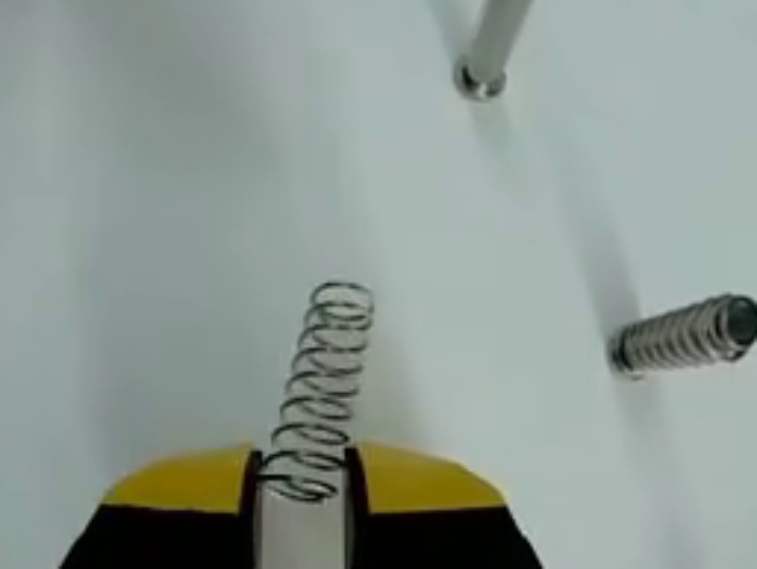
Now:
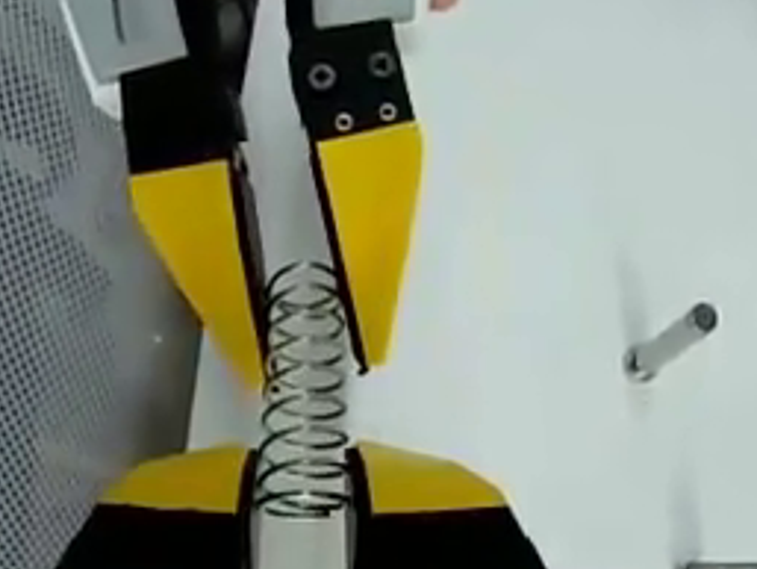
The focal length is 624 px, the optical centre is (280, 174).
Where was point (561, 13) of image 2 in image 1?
out of view
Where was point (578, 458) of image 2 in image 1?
[435, 210]
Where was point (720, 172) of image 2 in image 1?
out of view
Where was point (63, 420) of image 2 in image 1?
out of view
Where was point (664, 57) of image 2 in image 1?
out of view
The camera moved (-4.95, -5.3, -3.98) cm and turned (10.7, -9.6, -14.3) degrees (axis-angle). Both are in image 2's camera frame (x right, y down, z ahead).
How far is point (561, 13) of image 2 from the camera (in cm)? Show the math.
Match in image 1: out of view, so can't triangulate
Depth ~ 33.4 cm
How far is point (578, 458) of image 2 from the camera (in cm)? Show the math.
Match in image 1: (435, 210)
Lens distortion: too large to triangulate
Depth ~ 20.5 cm
